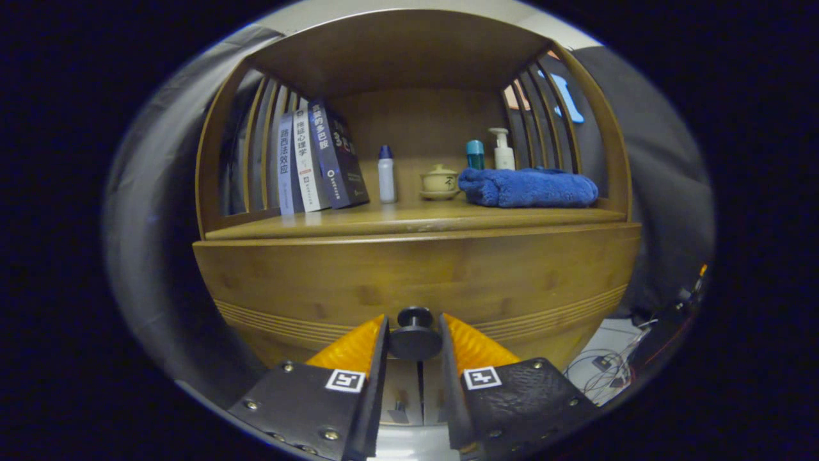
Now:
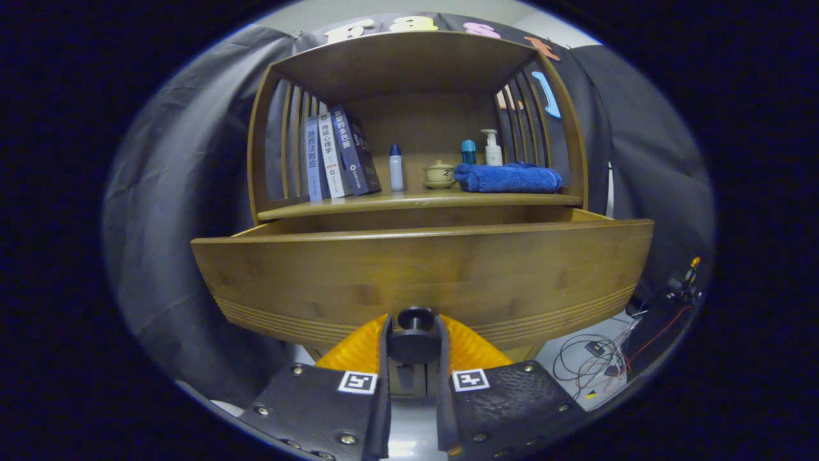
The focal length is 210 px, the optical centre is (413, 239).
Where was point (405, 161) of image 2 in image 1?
[397, 165]
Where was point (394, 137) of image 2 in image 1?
[385, 137]
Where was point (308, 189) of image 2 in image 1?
[279, 201]
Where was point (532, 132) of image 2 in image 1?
[552, 132]
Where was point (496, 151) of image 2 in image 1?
[508, 154]
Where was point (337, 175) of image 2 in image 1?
[312, 182]
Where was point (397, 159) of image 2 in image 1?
[387, 163]
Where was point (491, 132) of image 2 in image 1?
[502, 131]
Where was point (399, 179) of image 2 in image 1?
[390, 188]
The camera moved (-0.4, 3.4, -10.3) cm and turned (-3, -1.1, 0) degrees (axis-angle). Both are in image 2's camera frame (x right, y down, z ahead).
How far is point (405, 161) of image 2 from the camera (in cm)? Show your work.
Match in image 1: (397, 165)
Lens distortion: too large to triangulate
Estimated depth ≈ 57.5 cm
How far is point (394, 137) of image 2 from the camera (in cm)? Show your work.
Match in image 1: (385, 137)
Lens distortion: too large to triangulate
Estimated depth ≈ 55.5 cm
